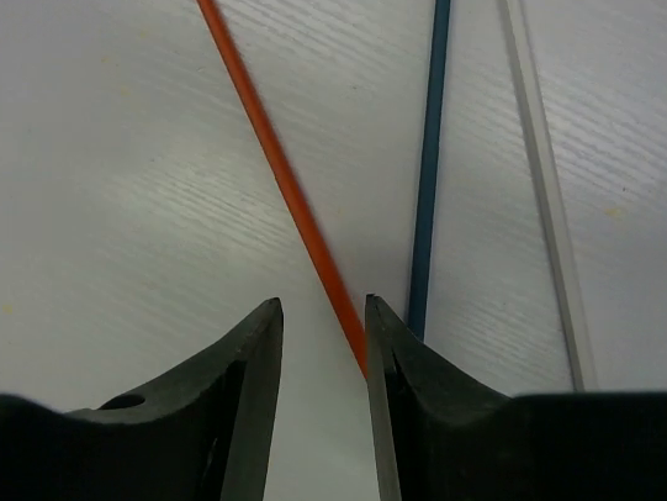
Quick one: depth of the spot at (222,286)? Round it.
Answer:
Depth: 19 cm.
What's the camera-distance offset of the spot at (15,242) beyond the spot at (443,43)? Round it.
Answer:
Something like 5 cm.
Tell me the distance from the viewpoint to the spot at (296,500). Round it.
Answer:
21 cm or so.
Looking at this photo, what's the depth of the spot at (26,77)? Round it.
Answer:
18 cm from the camera.
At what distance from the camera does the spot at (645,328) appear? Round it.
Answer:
It's roughly 17 cm from the lens.
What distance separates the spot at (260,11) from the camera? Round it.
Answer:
It's about 16 cm away.
